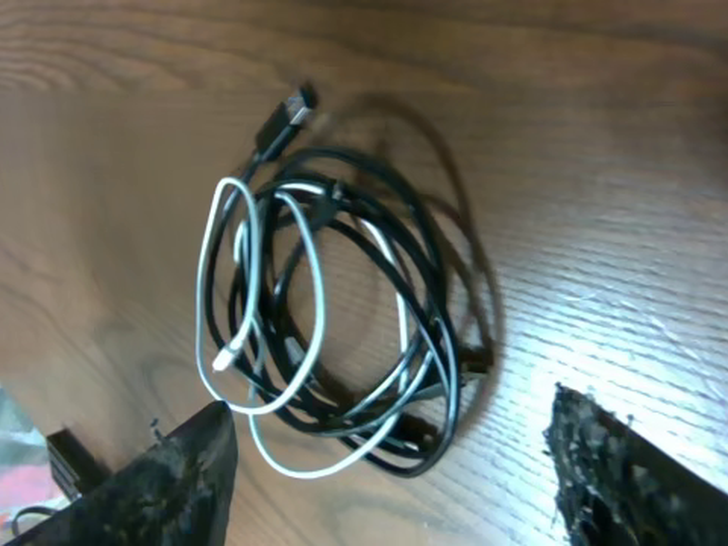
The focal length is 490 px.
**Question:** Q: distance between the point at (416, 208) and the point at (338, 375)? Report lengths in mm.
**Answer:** 98 mm

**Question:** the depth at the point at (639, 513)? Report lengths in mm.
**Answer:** 61 mm

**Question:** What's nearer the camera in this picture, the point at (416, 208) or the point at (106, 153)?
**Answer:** The point at (416, 208)

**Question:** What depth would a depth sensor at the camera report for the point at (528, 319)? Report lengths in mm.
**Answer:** 173 mm

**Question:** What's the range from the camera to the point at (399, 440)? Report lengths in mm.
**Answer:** 219 mm

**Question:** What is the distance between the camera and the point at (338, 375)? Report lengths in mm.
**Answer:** 246 mm

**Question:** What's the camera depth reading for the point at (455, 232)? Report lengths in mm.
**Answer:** 186 mm

